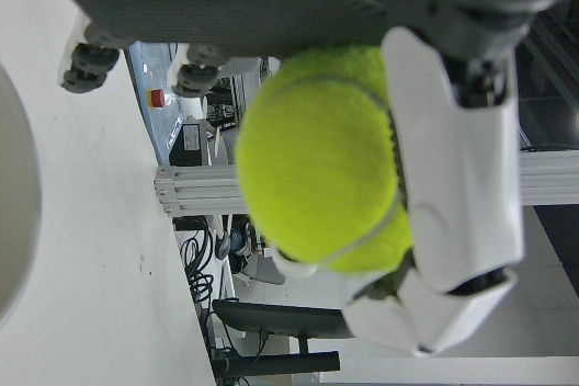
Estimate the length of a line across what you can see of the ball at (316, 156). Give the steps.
Real size ~ 5.0 cm
Edges: (300, 53), (334, 270)
Size in the image = sqrt((334 - 300)**2 + (270 - 53)**2) = 220 px
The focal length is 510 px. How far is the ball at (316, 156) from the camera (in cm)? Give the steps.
Depth = focal length * real size / size in the image = 510 * 5.0 / 220 = 11.6 cm
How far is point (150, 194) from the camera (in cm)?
63.3
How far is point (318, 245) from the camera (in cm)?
11.4
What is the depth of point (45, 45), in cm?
38.3
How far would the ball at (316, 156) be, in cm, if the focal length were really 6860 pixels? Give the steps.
Depth = focal length * real size / size in the image = 6860 * 5.0 / 220 = 155.9 cm
